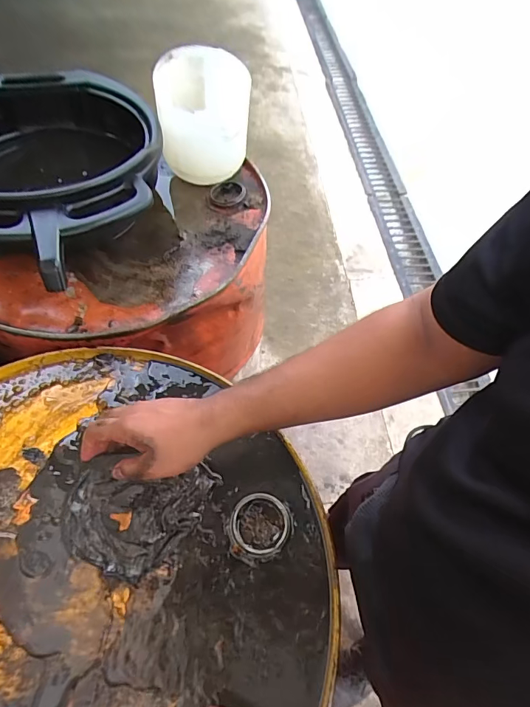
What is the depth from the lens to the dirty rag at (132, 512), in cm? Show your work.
Opposite edges: (63, 519), (202, 518)
Real size across the view ≈ 15.7 cm
Apparent size = √((202 − 63)² + (519 − 518)²) = 139 px
Focal length ≈ 420 px
Distance = focal length × real size / apparent size = 420 × 15.7 / 139 = 47.4 cm
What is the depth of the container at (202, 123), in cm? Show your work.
Opposite edges: (202, 45), (202, 185)
Real size across the view ≈ 25.1 cm
Apparent size = 185 − 45 = 140 px
Distance = focal length × real size / apparent size = 420 × 25.1 / 140 = 75.3 cm
